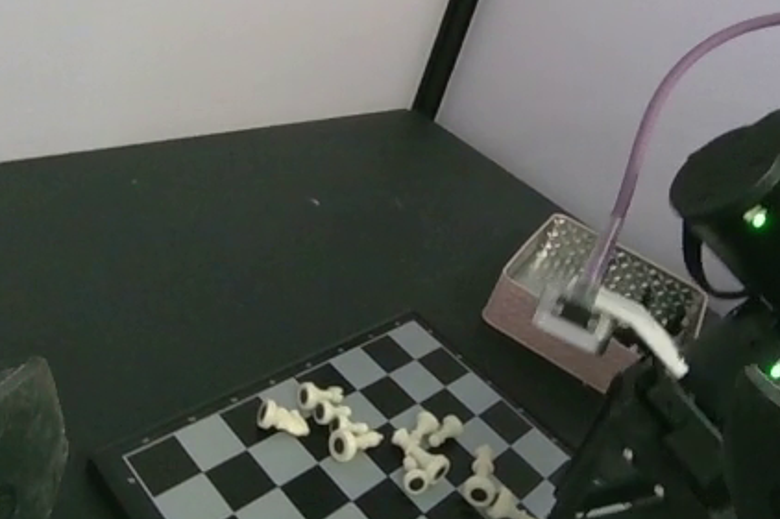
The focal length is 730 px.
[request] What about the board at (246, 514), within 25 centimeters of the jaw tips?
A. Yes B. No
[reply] B
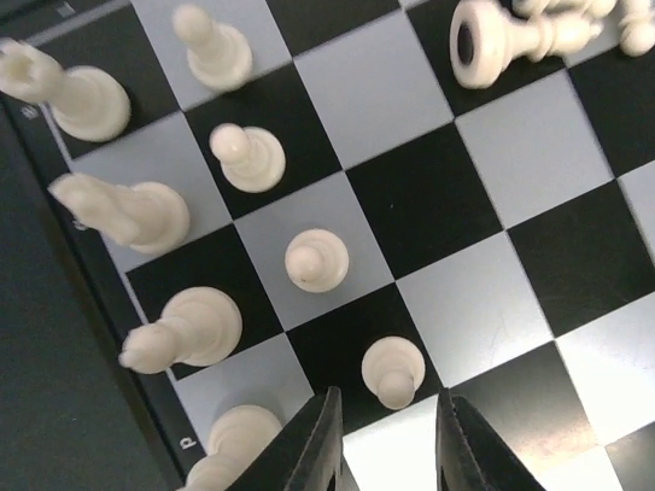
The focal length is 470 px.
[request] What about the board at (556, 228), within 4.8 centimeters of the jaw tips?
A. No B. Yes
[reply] A
